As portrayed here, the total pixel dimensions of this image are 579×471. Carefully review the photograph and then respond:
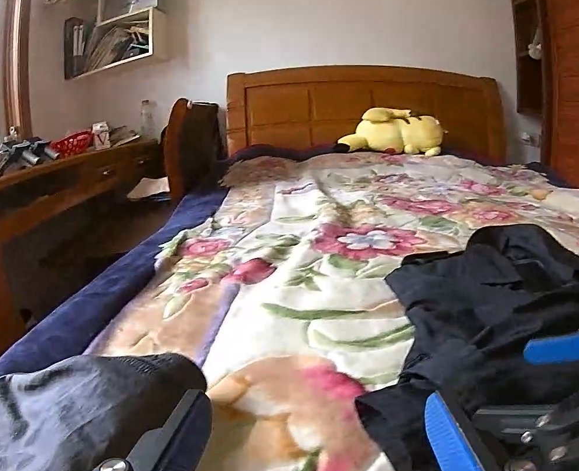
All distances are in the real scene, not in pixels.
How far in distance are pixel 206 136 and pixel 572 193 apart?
49.42 inches

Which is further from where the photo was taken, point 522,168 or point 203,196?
point 522,168

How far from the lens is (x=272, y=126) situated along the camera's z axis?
1685mm

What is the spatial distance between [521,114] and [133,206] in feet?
6.416

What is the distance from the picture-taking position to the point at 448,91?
5.270 feet

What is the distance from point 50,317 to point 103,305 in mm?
88

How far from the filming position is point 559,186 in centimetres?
110.1

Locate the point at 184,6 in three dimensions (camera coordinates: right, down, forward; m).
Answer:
(-0.569, -1.248, 1.601)

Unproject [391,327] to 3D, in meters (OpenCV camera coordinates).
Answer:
(0.106, 0.093, 0.358)

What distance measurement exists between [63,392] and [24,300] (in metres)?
0.968

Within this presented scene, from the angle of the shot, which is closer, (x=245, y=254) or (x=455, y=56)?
(x=245, y=254)

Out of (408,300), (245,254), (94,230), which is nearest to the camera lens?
(408,300)

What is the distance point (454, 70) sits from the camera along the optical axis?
1.615 meters

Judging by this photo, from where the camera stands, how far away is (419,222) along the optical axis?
71.4 centimetres

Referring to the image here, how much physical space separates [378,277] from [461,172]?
3.209 ft

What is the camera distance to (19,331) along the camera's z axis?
2.633 ft

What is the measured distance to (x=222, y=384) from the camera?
0.956 ft

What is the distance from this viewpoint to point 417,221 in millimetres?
724

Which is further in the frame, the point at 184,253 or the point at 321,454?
the point at 184,253

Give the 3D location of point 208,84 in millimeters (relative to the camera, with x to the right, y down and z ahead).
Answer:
(-421, -793, 1732)

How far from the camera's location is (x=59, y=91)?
1.469 meters

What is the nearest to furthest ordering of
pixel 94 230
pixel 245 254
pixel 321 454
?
pixel 321 454
pixel 245 254
pixel 94 230

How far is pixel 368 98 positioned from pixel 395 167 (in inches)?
21.20
